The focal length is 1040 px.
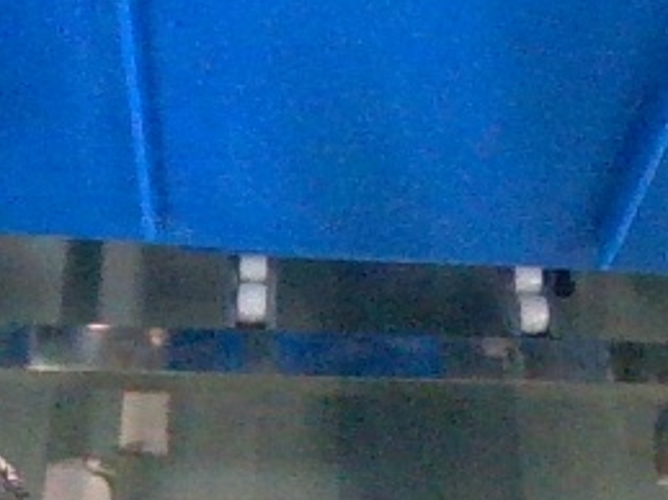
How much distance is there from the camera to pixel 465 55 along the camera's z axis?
0.800 ft

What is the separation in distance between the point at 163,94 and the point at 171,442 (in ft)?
2.600

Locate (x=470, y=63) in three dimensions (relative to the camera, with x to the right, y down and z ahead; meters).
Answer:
(0.033, -0.045, 0.245)

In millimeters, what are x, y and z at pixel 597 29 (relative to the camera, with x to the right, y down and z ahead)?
(61, -51, 236)

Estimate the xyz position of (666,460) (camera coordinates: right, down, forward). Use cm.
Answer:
(32.6, 20.6, 98.9)

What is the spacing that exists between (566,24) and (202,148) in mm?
99

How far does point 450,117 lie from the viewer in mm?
261

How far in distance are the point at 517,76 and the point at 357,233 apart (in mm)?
75

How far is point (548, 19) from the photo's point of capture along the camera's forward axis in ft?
0.765

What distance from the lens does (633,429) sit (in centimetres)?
104.5

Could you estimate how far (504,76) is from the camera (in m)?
0.249

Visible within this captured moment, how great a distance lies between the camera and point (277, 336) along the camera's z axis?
0.780 meters

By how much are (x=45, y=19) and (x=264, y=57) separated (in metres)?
0.051

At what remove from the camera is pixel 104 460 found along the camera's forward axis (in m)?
0.992

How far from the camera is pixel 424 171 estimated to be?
10.94 inches

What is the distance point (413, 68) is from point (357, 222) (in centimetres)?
6.3

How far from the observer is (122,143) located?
271 millimetres
